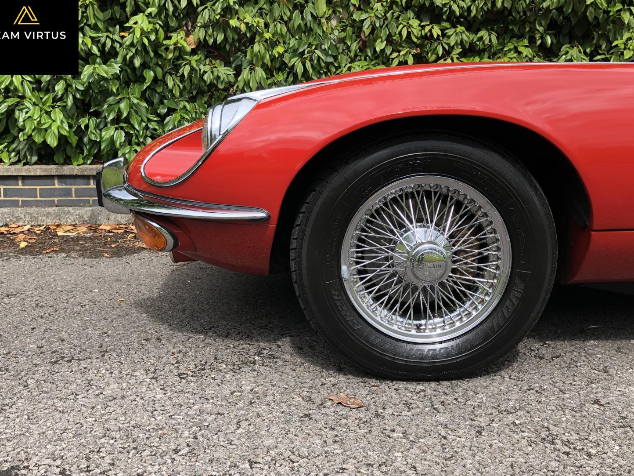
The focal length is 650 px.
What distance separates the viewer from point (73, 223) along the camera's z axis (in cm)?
485

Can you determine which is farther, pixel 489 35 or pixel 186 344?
pixel 489 35

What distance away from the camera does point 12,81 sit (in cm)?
469

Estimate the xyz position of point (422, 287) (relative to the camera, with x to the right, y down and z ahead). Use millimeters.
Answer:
(368, 174, 2287)

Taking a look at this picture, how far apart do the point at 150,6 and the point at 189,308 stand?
2690mm

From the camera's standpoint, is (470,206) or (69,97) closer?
(470,206)

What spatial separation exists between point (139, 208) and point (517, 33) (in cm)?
365

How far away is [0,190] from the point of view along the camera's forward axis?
191 inches

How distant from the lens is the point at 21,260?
156 inches

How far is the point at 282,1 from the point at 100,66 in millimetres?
1407

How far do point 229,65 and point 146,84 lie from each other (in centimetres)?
64

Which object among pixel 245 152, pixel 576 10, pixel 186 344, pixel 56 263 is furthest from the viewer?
pixel 576 10

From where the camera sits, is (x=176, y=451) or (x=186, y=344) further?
(x=186, y=344)

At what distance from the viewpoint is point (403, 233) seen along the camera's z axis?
2.26 m

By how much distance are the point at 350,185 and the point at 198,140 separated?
0.67 meters

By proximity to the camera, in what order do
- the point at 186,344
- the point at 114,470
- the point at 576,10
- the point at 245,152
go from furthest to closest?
the point at 576,10, the point at 186,344, the point at 245,152, the point at 114,470

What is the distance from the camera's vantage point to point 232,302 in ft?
10.2

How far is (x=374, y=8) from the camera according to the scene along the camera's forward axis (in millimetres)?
4822

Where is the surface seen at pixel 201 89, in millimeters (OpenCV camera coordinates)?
(-871, -1122, 4918)

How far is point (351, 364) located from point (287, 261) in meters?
0.44

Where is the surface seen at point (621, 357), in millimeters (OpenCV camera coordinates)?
(1147, 450, 2462)

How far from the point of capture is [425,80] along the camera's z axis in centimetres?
215

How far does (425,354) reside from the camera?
225 cm
